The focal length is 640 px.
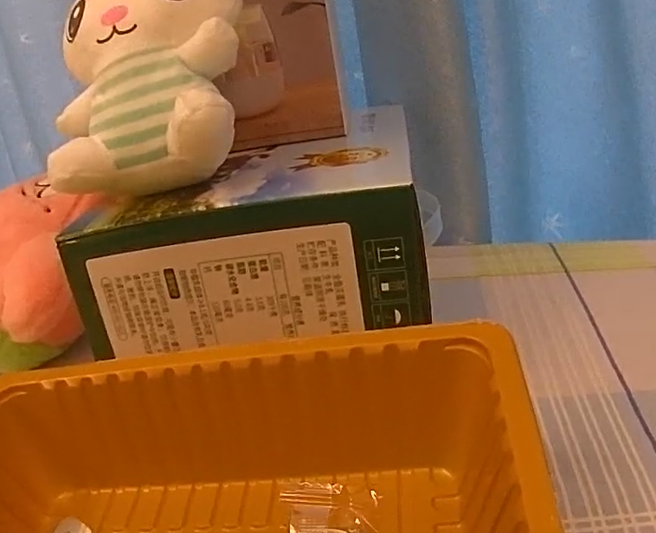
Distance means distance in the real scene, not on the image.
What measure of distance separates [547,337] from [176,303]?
0.24 metres

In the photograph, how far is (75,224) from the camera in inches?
14.38

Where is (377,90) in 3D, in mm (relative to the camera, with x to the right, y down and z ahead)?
(44, -159, 565)

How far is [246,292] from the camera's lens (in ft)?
1.14

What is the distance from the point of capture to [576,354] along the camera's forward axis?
0.39 metres

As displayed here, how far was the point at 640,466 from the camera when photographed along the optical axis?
285 mm

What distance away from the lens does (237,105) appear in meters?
0.44

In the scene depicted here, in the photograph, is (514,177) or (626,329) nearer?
(626,329)

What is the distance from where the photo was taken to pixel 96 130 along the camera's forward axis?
356 mm

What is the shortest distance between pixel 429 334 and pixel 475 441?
0.167 feet

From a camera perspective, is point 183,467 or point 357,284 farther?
point 357,284

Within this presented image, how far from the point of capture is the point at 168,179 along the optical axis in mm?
360

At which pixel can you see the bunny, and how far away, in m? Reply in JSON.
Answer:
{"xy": [144, 71], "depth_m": 0.347}

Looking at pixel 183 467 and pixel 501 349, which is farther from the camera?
pixel 183 467

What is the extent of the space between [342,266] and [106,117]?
0.528ft

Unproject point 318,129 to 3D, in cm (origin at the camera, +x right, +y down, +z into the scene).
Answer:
(-0.7, -9.7, 44.9)

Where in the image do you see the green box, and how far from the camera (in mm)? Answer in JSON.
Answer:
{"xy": [241, 288], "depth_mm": 348}

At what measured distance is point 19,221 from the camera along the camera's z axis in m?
0.45

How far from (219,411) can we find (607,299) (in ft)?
0.98
